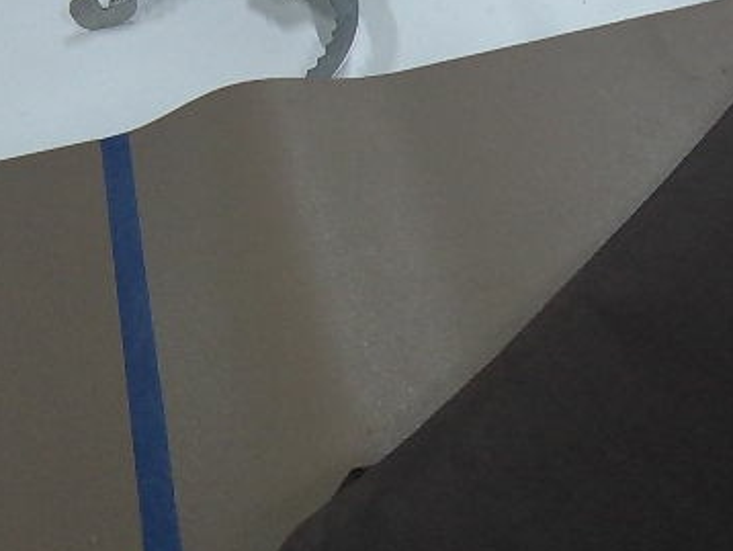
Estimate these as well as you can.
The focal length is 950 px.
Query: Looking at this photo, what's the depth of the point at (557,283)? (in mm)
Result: Roughly 293 millimeters.
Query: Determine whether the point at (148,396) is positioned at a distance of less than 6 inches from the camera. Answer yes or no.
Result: No.
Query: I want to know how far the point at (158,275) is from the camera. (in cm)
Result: Roughly 30.7 centimeters.
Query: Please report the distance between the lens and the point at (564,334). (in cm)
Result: Roughly 28.2 centimeters.
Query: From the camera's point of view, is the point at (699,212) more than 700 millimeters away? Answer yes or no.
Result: No.
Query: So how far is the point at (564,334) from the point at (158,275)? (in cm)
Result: Roughly 12.8 centimeters.
